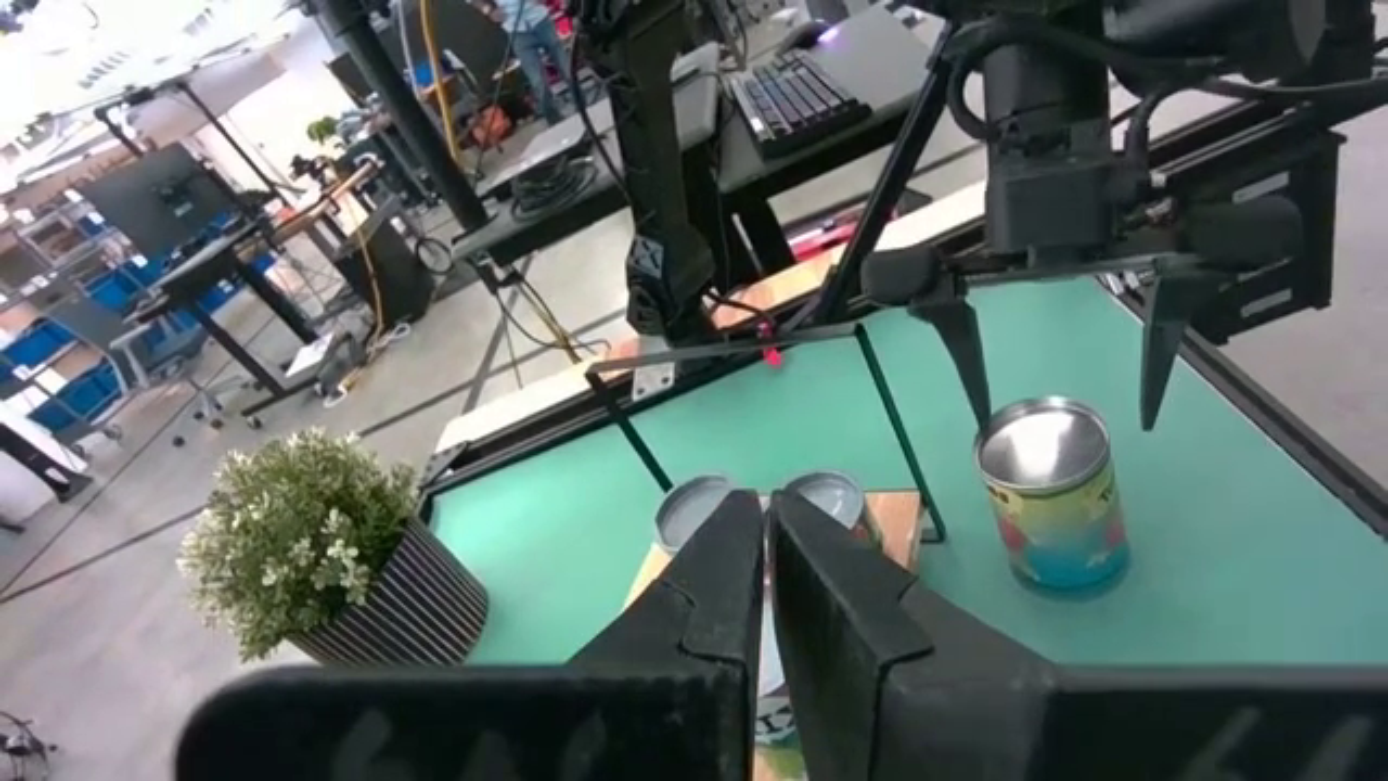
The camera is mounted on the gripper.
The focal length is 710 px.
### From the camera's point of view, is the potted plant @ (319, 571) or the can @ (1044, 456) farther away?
The potted plant.

